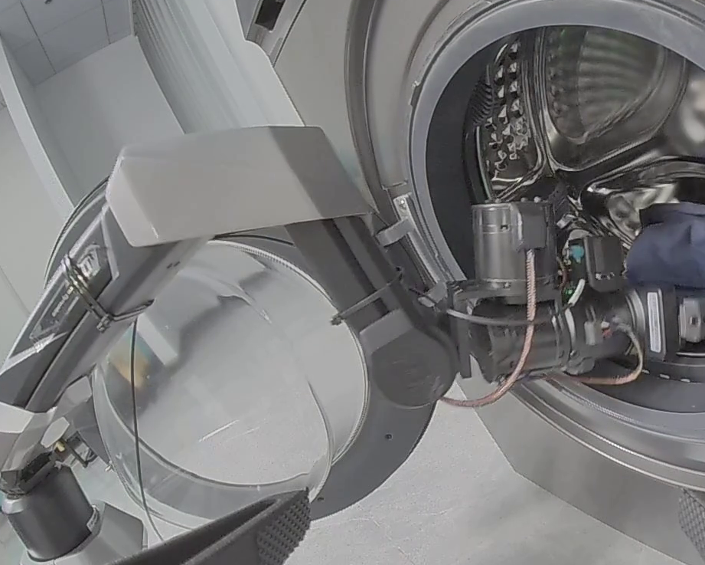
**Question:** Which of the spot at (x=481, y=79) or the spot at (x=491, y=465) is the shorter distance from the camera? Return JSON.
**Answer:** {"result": "spot at (x=481, y=79)"}

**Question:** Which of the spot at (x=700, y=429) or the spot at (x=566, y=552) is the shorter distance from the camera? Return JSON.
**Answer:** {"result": "spot at (x=700, y=429)"}

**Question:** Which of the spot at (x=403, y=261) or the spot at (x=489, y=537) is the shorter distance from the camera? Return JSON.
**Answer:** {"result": "spot at (x=403, y=261)"}

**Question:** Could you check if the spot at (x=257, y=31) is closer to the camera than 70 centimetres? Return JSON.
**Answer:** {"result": true}

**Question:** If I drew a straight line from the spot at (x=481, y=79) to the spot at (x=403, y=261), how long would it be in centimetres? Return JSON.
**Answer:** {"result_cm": 18.6}

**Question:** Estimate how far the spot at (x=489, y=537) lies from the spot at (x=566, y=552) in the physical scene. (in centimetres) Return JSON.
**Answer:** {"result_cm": 13.7}

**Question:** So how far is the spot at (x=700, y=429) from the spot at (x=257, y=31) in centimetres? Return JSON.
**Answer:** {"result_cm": 54.2}

